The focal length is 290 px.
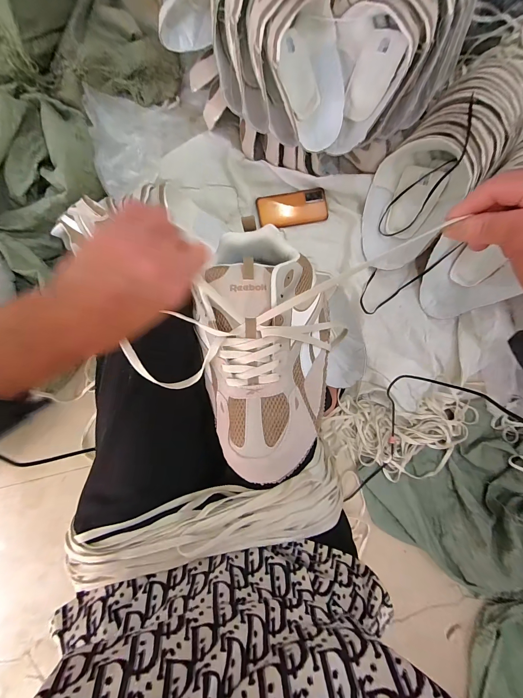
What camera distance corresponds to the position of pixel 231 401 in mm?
307

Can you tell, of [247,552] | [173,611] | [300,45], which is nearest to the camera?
[173,611]

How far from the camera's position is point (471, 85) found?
55.7 centimetres

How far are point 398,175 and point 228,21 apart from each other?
1.377 feet

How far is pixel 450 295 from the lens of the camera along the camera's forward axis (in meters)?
0.67

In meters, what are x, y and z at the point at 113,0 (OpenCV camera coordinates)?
(-0.328, -0.772, 0.642)

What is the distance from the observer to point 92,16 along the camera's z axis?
2.032 ft

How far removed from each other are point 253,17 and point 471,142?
0.43 m

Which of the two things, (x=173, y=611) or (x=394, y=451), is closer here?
(x=173, y=611)

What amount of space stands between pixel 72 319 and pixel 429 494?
2.651 ft

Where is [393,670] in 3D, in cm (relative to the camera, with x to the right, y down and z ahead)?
(8.6, 20.8, 18.8)

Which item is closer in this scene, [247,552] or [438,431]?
[247,552]

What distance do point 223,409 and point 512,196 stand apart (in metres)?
0.29

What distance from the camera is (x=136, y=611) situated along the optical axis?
27.1 cm

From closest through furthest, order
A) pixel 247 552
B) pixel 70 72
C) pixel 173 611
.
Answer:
pixel 173 611, pixel 247 552, pixel 70 72

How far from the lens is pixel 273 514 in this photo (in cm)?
30.6

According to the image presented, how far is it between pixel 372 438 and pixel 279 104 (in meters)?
0.73

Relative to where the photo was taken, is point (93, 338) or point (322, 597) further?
point (322, 597)

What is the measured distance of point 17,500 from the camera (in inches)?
27.62

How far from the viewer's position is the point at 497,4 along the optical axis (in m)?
0.62

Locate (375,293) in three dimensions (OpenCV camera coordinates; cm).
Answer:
(27.1, -13.2, 68.6)

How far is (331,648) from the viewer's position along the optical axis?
200mm

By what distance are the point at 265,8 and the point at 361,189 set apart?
13.72 inches
